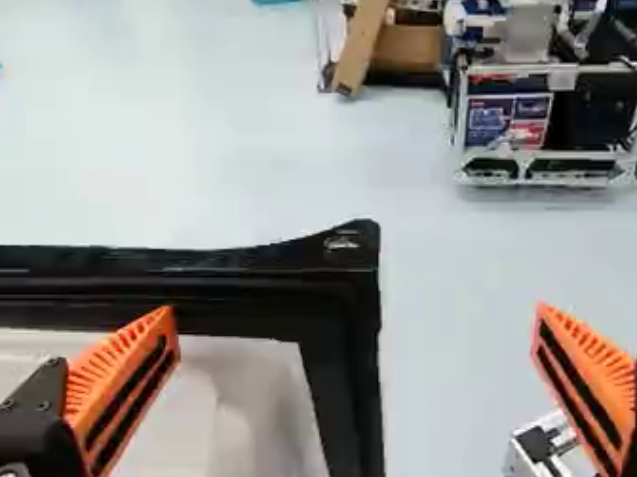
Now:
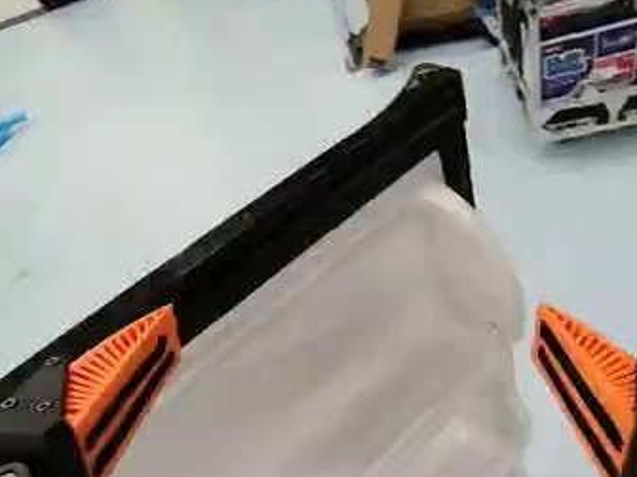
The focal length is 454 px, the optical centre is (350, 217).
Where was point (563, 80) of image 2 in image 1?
[485, 133]
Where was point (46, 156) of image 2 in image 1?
[11, 106]
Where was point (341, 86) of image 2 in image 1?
[308, 105]
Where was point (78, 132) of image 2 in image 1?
[49, 90]
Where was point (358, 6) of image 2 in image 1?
[339, 38]
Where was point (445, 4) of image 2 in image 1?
[413, 53]
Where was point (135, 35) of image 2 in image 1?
[132, 17]
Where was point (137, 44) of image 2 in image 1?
[131, 26]
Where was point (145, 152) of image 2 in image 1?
[108, 122]
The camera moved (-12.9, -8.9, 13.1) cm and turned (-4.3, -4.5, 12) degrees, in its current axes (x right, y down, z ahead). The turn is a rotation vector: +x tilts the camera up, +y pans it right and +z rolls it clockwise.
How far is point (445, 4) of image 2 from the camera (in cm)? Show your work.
In image 1: (413, 53)
Lens distortion: small
Without the rotation = (413, 53) rotated by (4.3, 4.5, -12) degrees = (411, -2)
Shift in x = 411 - 445 = -34 px
Pixels from centre = 411 - 350 = 61 px
Depth = (focal length × move right - pixels from centre × move ahead) / shift = (454 × (-12.9) - 61 × 13.1) / (-34) = (-5856.6 - 799.1) / (-34) = -6655.7 / (-34) = 195.8 cm
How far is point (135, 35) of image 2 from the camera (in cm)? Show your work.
In image 1: (132, 17)
Lens distortion: small
Without the rotation = (132, 17) rotated by (4.3, 4.5, -12) degrees = (128, 30)
Shift in x = 128 - 135 = -7 px, too small to triangulate
Depth by eye ≈ 386.5 cm
